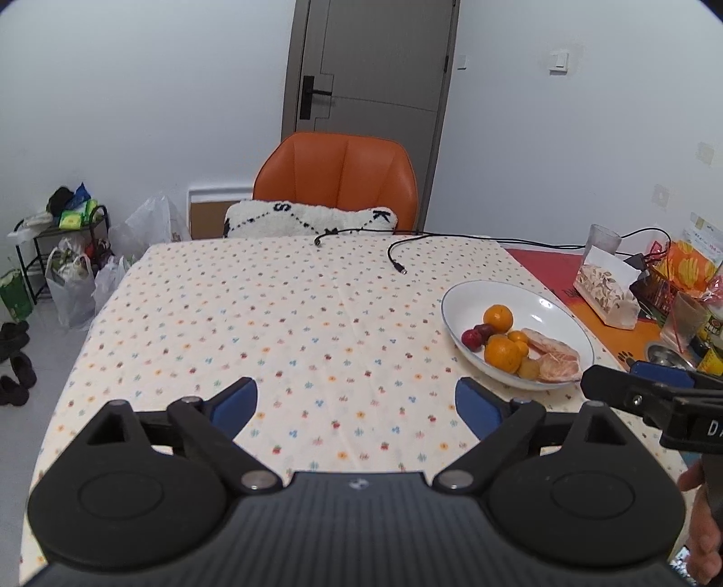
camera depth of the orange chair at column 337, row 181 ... 0.97 metres
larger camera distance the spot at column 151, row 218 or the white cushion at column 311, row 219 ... The spot at column 151, row 218
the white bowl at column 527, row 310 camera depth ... 0.43 metres
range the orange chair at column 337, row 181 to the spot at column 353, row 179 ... 0.05 metres
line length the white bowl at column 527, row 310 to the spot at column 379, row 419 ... 0.28 metres
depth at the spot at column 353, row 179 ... 0.95 metres
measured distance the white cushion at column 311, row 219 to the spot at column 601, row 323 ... 0.73 metres
